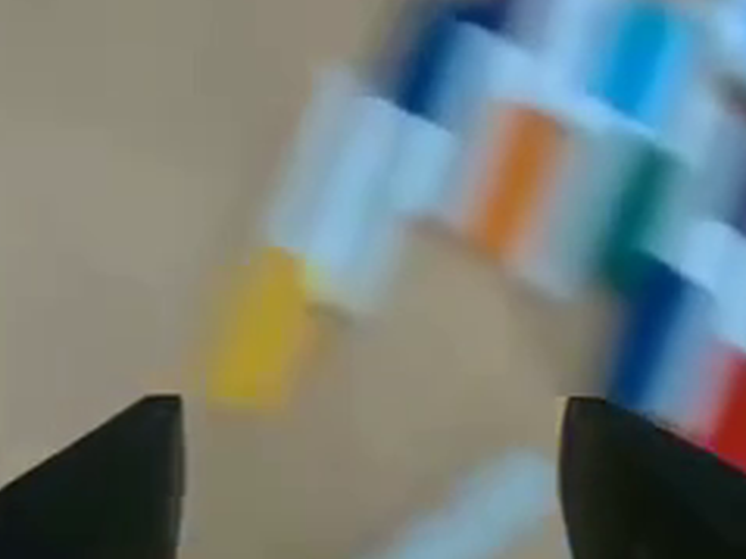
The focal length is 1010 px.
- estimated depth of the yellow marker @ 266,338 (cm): 23
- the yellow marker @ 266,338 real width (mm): 20
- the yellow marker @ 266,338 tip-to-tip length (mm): 38
